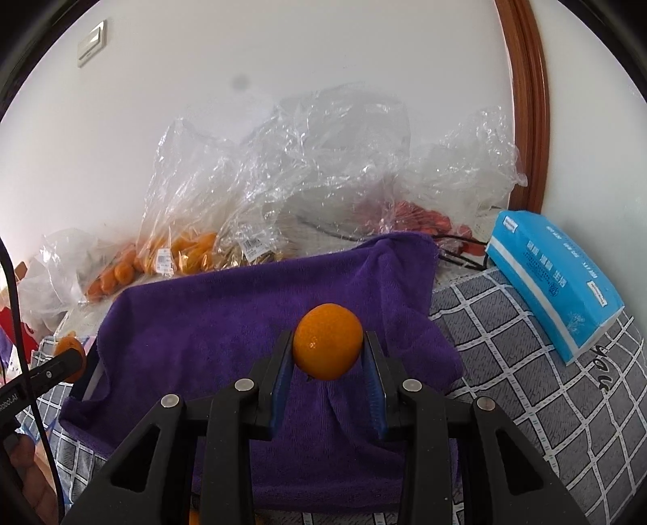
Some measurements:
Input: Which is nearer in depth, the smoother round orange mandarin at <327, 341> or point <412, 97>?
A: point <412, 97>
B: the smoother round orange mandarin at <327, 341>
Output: B
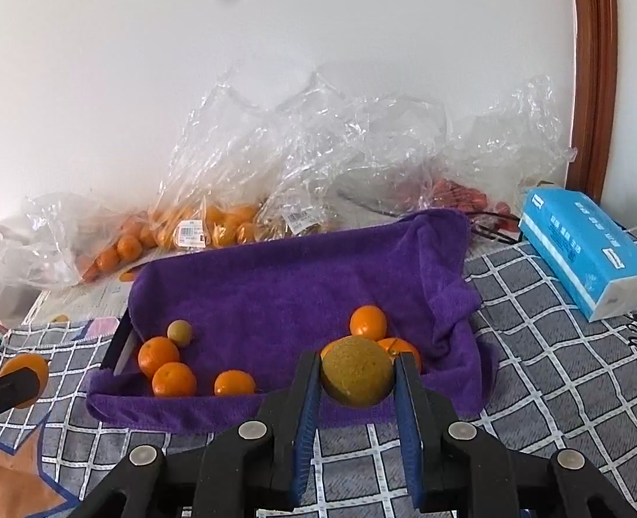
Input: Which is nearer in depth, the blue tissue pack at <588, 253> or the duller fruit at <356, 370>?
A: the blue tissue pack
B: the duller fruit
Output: B
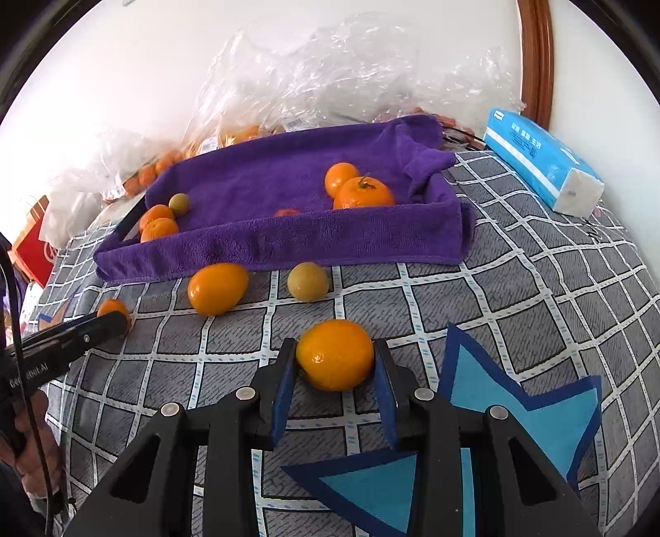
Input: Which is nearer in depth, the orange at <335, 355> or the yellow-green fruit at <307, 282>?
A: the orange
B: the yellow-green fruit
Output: A
